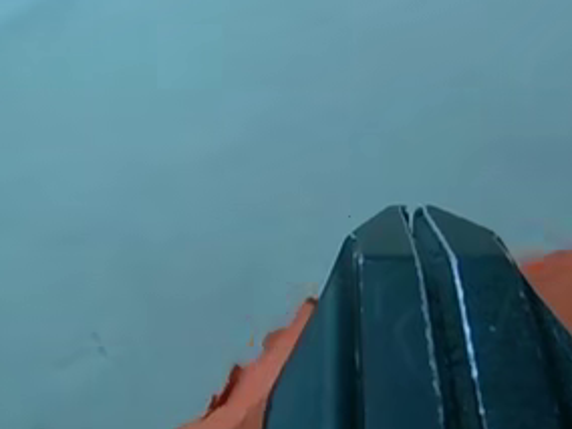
I want to know how far the spot at <272, 121> is from the camera.
Answer: 17.4 cm
What's the distance to the spot at <113, 401> from the camera position?
Answer: 12.7 cm
In this picture, how far from the camera is the spot at <407, 97>?
Answer: 18.3 cm
How far is the spot at <190, 174> from where the picture was taken?
Answer: 16.2 cm
How far apart, point to point, are the spot at <407, 97> and the spot at <272, 121>?
Answer: 3.3 cm
